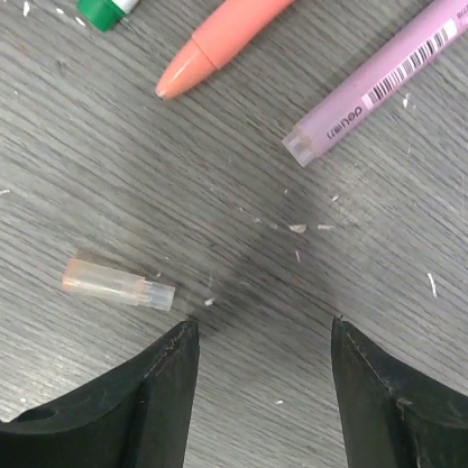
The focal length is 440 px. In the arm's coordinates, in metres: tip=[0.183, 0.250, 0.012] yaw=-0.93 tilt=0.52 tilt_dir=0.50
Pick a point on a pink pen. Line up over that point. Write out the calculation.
Pink pen: pixel (434, 28)
Where the gripper would land: (260, 323)
Offset right in the image: about 0.044 m
Offset up in the image: about 0.089 m
Image right, in the arm's axes = (cos(yaw), sin(yaw)) = (cos(-0.93), sin(-0.93)) = (0.598, -0.802)
Image up, in the arm's axes = (-sin(yaw), cos(yaw)) = (0.802, 0.598)
Move = offset right * image right + offset up * image up = 0.044 * (0.598, -0.802) + 0.089 * (0.802, 0.598) = (0.098, 0.018) m
Target = tip + move = (0.183, 0.250) + (0.098, 0.018) = (0.281, 0.268) m
Distance to move = sqrt(0.098^2 + 0.018^2) = 0.100 m
Lined up already (within 0.02 m)? 0.100 >= 0.02, so no
